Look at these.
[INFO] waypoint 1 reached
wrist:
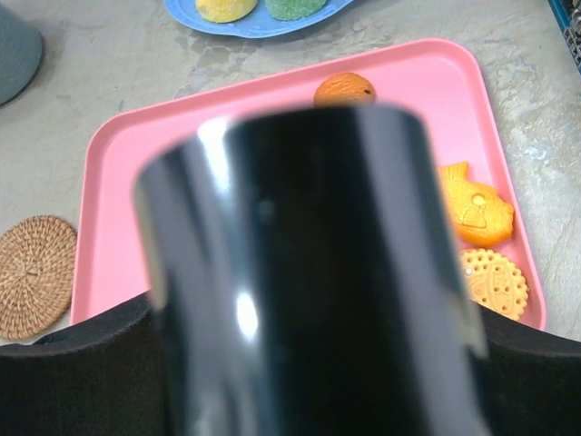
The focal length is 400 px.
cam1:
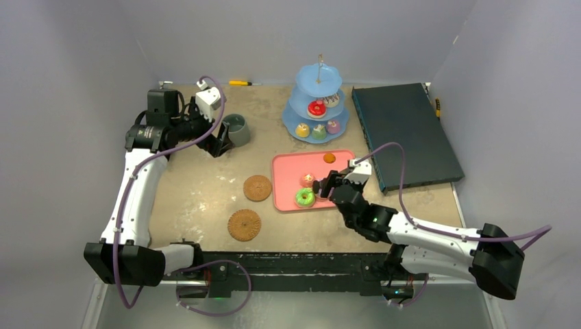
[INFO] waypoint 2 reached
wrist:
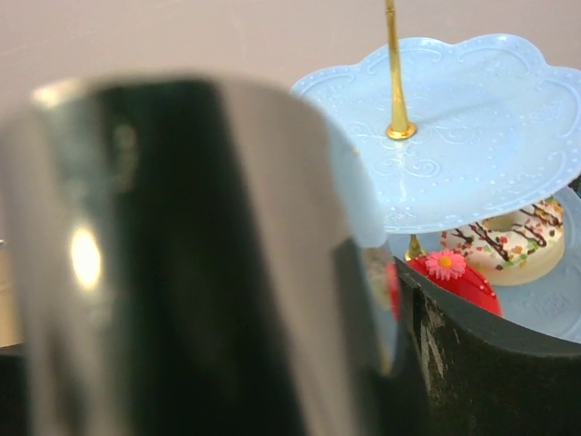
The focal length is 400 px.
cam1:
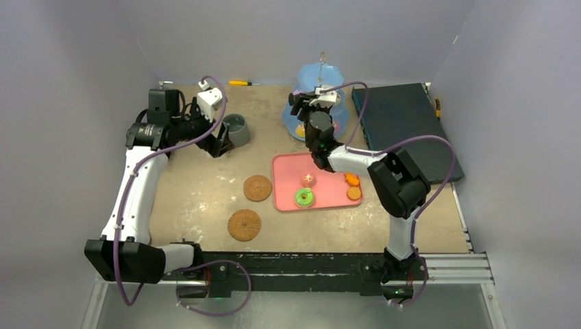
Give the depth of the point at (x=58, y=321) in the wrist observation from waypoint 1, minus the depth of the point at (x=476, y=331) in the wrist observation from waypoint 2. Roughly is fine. 23 centimeters
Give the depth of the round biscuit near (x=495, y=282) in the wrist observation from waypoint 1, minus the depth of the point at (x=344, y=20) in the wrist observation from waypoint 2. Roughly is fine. -14 centimeters
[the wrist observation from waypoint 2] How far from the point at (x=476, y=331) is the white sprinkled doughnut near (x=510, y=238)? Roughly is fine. 17 centimeters
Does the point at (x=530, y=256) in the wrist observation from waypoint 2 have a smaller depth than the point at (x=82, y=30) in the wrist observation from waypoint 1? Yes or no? Yes
